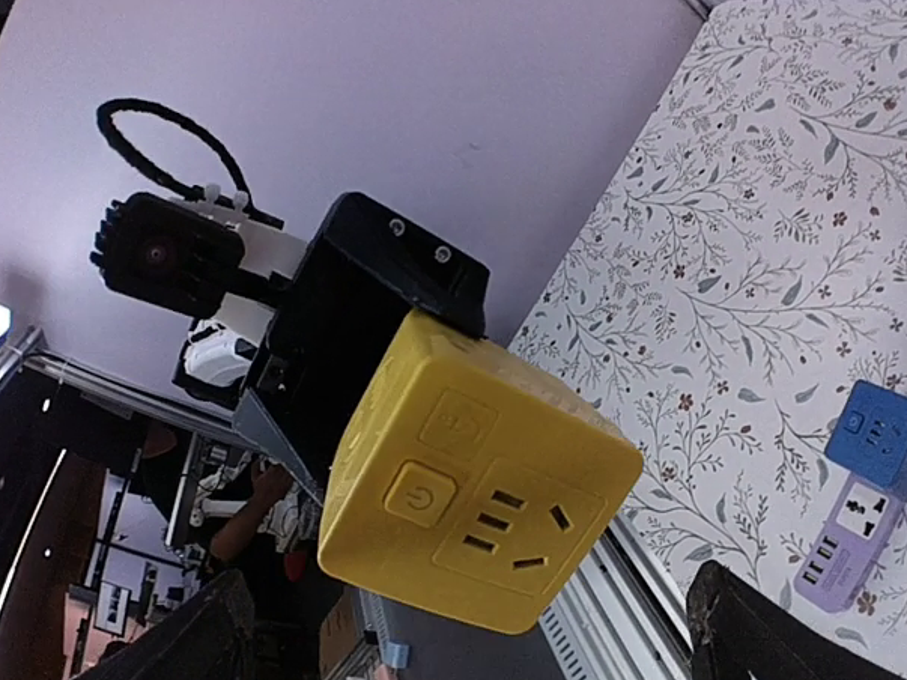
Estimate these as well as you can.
Question: need to line the fingers up with the dark blue socket cube, which way, left or right?
Answer: right

Question: Along the line the hand is pointing, how far ahead of the fingertips does the dark blue socket cube lie? (Unit: centimeters)
Answer: 13.2

